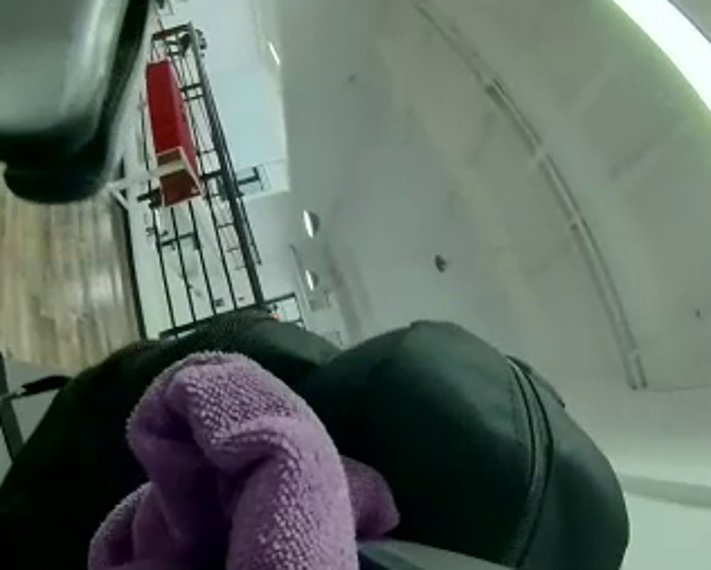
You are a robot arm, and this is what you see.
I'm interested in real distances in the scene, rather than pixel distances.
The segment joining point (221, 444) and point (484, 264) has a length of 12.2 ft.
distance from point (583, 194) to point (142, 305) is roughly 11.4 ft
In this image, the depth of point (561, 300) is roughly 9.0 ft.
Seen from the camera, point (390, 104) lies at a depth of 14.4 ft.
The camera sees point (484, 264) at a depth of 11.6 ft.
Going straight from point (561, 300) to point (390, 104) covers 10.4 ft.
In this image, the depth of point (583, 194) is roughly 7.9 ft.
Along the camera's viewing axis, point (442, 415) is 0.3 ft out.
